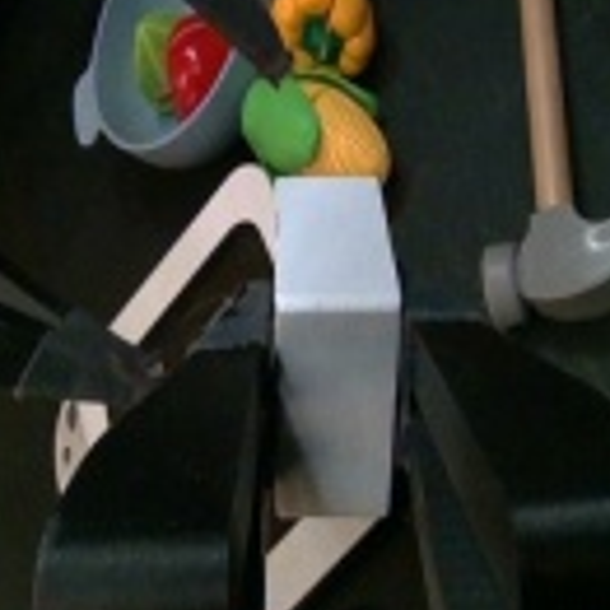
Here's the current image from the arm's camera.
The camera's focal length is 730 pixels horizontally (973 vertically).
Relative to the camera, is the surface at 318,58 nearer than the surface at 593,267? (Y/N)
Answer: N.
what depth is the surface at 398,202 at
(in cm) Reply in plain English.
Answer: The range from the camera to the surface at 398,202 is 36.1 centimetres.
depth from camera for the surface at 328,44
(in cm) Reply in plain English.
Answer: The distance from the camera to the surface at 328,44 is 37.4 centimetres.
